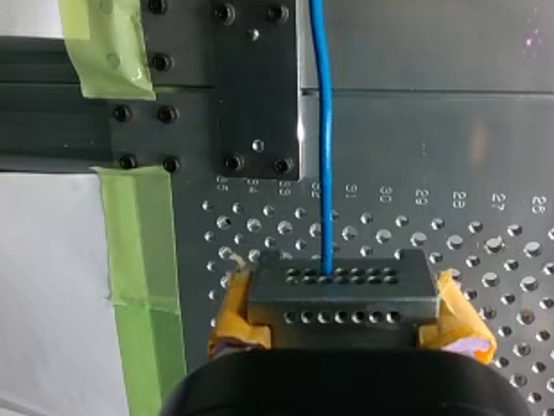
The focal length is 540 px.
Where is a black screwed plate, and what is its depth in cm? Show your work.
Pixel: (255, 83)
Edges: (214, 89), (299, 86)
Apparent span = sqrt((299 - 214)^2 + (89 - 86)^2) = 85 px
Actual span: about 5.0 cm
Depth = focal length * actual span / apparent span = 540 * 5.0 / 85 = 31.8 cm
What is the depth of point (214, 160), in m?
0.32
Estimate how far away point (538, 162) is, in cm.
27.6
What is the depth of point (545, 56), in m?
0.26
